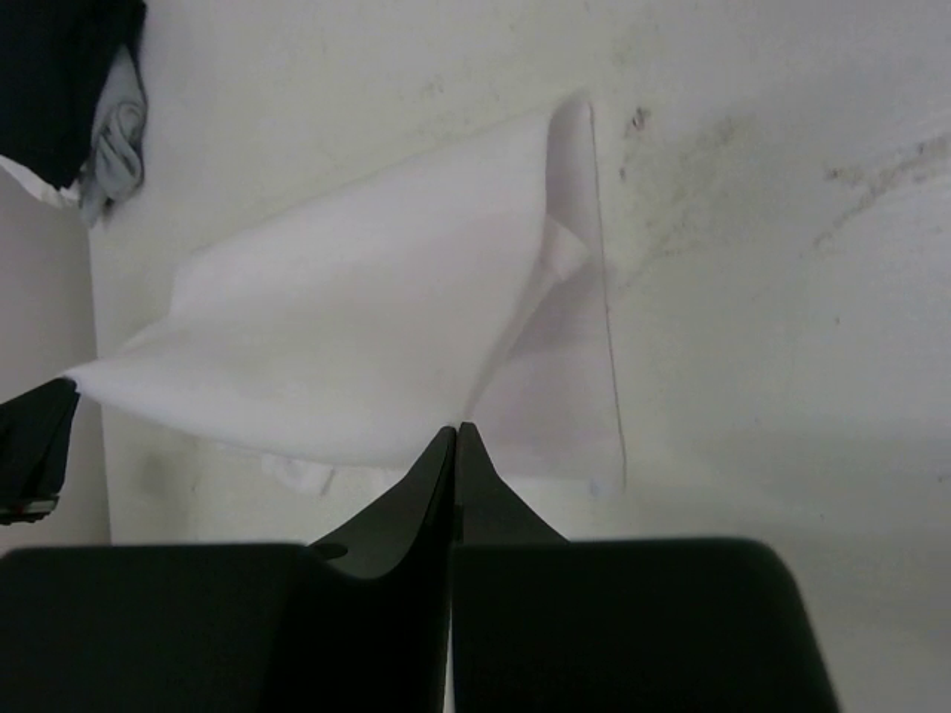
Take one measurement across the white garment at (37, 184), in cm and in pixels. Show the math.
Physical size ≈ 7.0 cm
Edges: (11, 175), (77, 198)
Apparent size = √((77 − 11)² + (198 − 175)²) = 70 px
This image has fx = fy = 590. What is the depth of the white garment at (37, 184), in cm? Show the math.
Distance from the camera = focal length × physical size / apparent size = 590 × 7.0 / 70 = 59.0 cm
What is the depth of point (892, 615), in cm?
15.9
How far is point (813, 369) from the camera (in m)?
0.17
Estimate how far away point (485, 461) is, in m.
0.12
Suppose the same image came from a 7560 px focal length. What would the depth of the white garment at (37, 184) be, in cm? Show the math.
Distance from the camera = focal length × physical size / apparent size = 7560 × 7.0 / 70 = 756.0 cm
